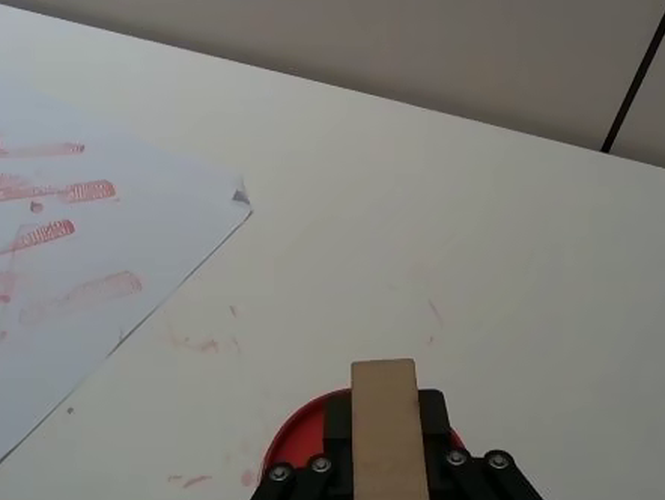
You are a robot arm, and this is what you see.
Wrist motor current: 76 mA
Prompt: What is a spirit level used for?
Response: It is used to check whether a surface is perfectly horizontal or vertical.

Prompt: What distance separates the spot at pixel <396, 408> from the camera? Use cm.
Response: 15.4

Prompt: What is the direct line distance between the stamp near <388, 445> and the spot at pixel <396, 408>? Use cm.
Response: 1.0

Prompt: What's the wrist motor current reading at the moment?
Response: 76 mA

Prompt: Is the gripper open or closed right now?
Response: It is closed around a light brown block.

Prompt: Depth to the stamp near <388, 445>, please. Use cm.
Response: 14.8

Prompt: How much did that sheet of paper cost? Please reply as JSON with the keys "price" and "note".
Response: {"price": null, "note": "The photo can't show what the paper cost."}

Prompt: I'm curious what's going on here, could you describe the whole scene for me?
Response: A black gripper is holding a light brown block above a white surface, with a round red object partly visible beneath it. On the left lies a sheet of white paper covered in reddish marks, and there are a few faint red smudges on the surface too. Beyond the edge of the surface is a plain grey area with a dark line at the right.

